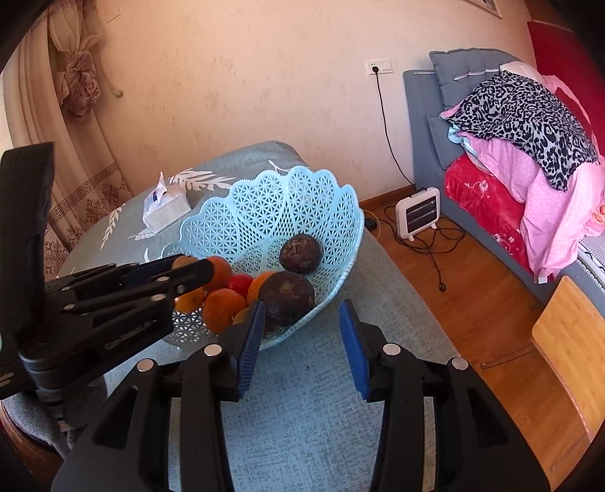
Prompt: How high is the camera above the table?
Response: ~15.5 centimetres.

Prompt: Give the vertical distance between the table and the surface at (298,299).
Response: ~4.2 centimetres.

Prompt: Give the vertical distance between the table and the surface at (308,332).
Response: ~0.0 centimetres.

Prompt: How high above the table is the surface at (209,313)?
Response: ~4.2 centimetres.

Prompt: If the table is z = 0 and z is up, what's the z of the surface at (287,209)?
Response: ~3.6 centimetres.

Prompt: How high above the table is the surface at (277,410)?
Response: ~0.0 centimetres.

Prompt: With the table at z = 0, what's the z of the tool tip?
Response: ~5.2 centimetres.

